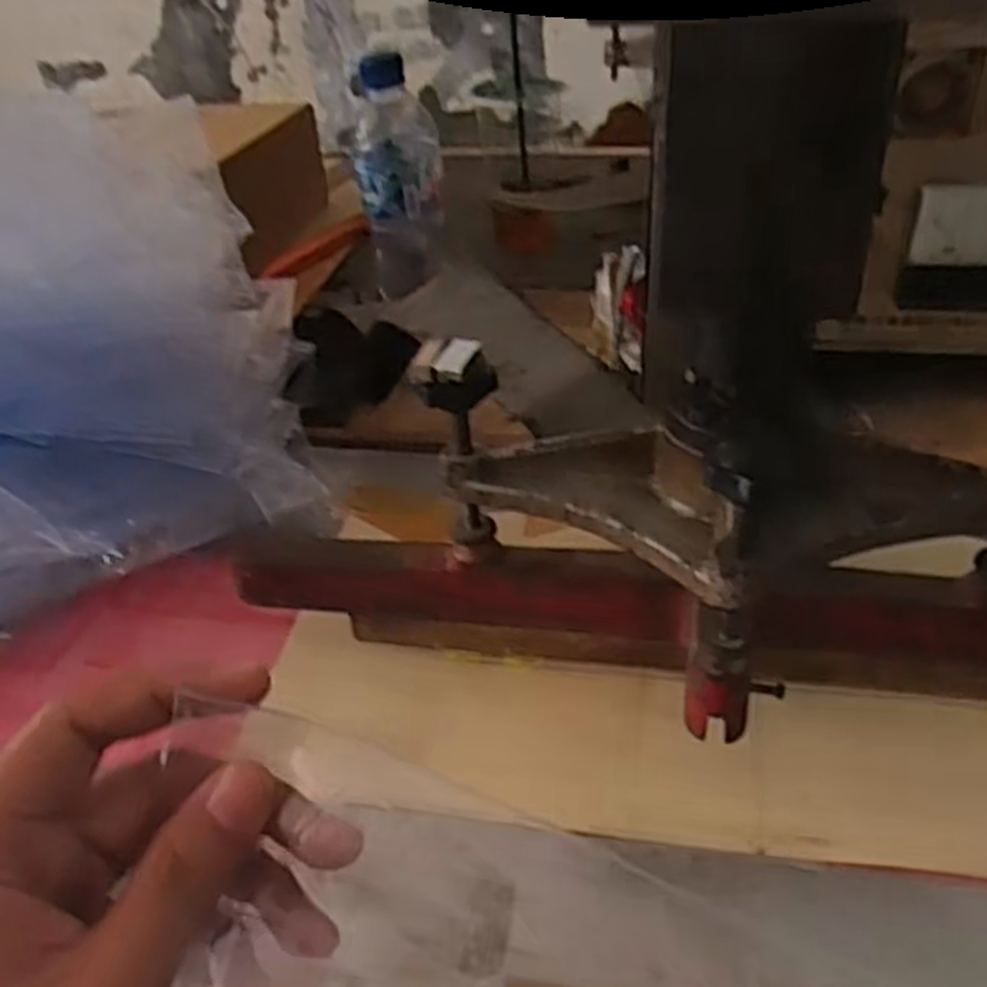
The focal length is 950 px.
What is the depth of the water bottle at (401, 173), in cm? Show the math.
Endpoints: (373, 51), (420, 285)
Real size ≈ 18.2 cm
Apparent size = √((420 − 373)² + (285 − 51)²) = 239 px
Distance = focal length × real size ÷ apparent size = 950 × 18.2 ÷ 239 = 72.3 cm
